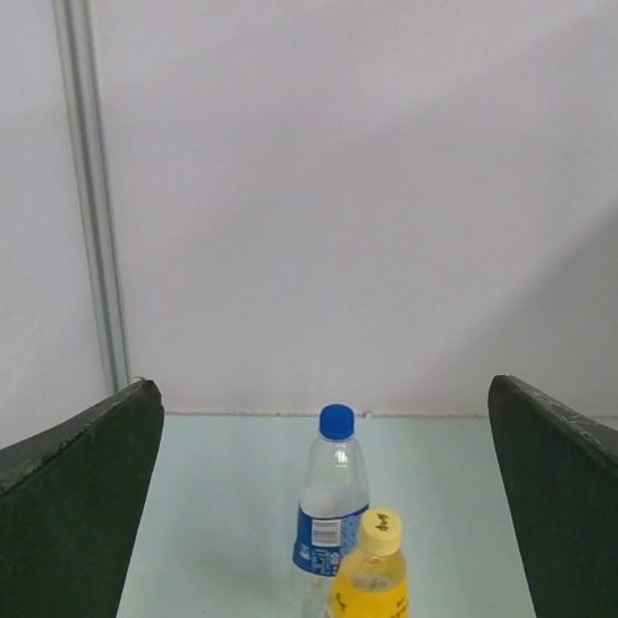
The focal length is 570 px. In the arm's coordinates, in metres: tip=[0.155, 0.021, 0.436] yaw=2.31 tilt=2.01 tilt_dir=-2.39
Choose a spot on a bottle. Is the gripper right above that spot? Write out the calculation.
Bottle: pixel (366, 606)
Where the gripper would land: below the image
Gap right in the image ≈ 0.036 m
Gap up in the image ≈ 0.147 m
Image right, in the arm's axes = (cos(yaw), sin(yaw)) = (cos(2.31), sin(2.31)) = (-0.674, 0.739)
Image up, in the arm's axes = (-sin(yaw), cos(yaw)) = (-0.739, -0.674)
Move = gap right * image right + gap up * image up = 0.036 * (-0.674, 0.739) + 0.147 * (-0.739, -0.674) = (-0.133, -0.072) m
Goal = tip + move = (0.155, 0.021) + (-0.133, -0.072) = (0.022, -0.051) m
Length of the move = sqrt((-0.133)^2 + (-0.072)^2) = 0.151 m
Lined up (within 0.02 m)? 0.151 >= 0.02, so no
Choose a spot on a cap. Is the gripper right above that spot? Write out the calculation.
Cap: pixel (382, 527)
Where the gripper would land: below the image
Gap right in the image ≈ 0.045 m
Gap up in the image ≈ 0.164 m
Image right, in the arm's axes = (cos(yaw), sin(yaw)) = (cos(2.31), sin(2.31)) = (-0.674, 0.739)
Image up, in the arm's axes = (-sin(yaw), cos(yaw)) = (-0.739, -0.674)
Move = gap right * image right + gap up * image up = 0.045 * (-0.674, 0.739) + 0.164 * (-0.739, -0.674) = (-0.152, -0.077) m
Goal = tip + move = (0.155, 0.021) + (-0.152, -0.077) = (0.003, -0.056) m
Length of the move = sqrt((-0.152)^2 + (-0.077)^2) = 0.170 m
Lined up (within 0.02 m)? 0.170 >= 0.02, so no
